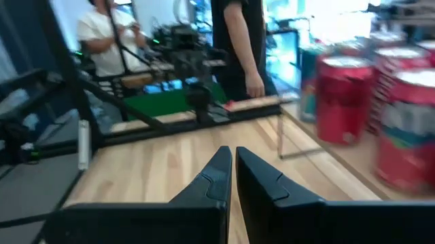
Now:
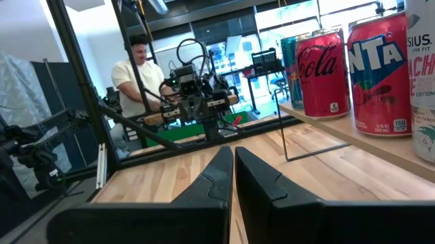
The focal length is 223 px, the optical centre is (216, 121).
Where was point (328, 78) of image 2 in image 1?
[349, 110]
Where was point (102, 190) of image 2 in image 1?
[88, 173]
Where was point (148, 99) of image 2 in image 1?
[128, 59]
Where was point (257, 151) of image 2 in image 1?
[250, 142]
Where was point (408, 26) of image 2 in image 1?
out of view
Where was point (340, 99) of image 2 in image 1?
[355, 130]
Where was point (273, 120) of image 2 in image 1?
[263, 105]
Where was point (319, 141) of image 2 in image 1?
[310, 139]
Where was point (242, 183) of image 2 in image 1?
on the gripper
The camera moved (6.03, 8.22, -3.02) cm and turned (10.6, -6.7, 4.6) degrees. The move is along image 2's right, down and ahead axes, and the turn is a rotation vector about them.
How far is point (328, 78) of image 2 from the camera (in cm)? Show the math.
Same point in image 1: (349, 110)
Lens distortion: small
With the camera's turn undone = (349, 110) rotated by (-10.6, 6.7, -4.6) degrees = (388, 140)
Disparity in y = 140 − 78 = 62 px
Pixels from centre = 140 − 121 = 19 px
Depth = (focal length × move down − pixels from centre × move ahead) / disparity = (223 × 8.22 − 19 × (-3.02)) / 62 = (1833.06 − (-57.38)) / 62 = 1890.44 / 62 = 30.5 cm
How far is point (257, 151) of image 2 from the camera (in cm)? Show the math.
Same point in image 1: (250, 142)
Lens distortion: small
With the camera's turn undone = (250, 142) rotated by (-10.6, 6.7, -4.6) degrees = (282, 182)
Disparity in y = 182 − 151 = 31 px
Pixels from centre = 182 − 121 = 61 px
Depth = (focal length × move down − pixels from centre × move ahead) / disparity = (223 × 8.22 − 61 × (-3.02)) / 31 = (1833.06 − (-184.22)) / 31 = 2017.28 / 31 = 65.1 cm
